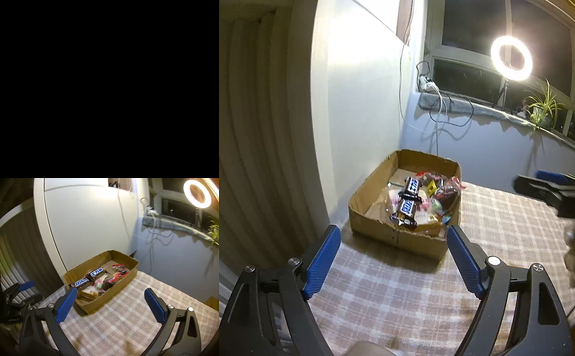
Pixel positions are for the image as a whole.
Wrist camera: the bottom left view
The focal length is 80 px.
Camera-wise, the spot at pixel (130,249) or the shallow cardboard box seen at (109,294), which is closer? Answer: shallow cardboard box seen at (109,294)
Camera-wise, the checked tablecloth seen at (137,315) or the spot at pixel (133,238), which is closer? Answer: checked tablecloth seen at (137,315)
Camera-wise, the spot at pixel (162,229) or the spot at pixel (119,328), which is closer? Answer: spot at pixel (119,328)
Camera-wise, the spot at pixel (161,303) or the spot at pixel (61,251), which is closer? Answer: spot at pixel (161,303)
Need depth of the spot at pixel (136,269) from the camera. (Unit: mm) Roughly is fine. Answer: 304
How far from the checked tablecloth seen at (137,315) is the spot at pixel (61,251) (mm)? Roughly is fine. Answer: 343
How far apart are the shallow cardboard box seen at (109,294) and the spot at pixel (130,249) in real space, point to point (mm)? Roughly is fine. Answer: 525
